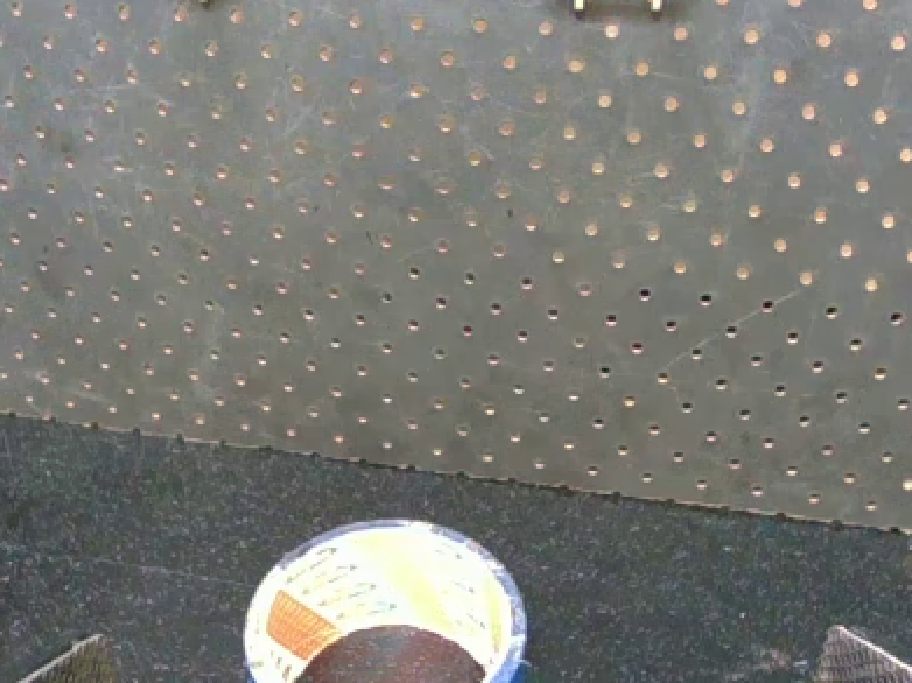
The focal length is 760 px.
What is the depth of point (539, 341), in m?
0.347
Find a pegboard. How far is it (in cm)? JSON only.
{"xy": [759, 250], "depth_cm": 30.7}
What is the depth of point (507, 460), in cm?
37.9
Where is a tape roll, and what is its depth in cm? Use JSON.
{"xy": [381, 574], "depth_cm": 27.0}
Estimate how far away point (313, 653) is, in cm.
26.9
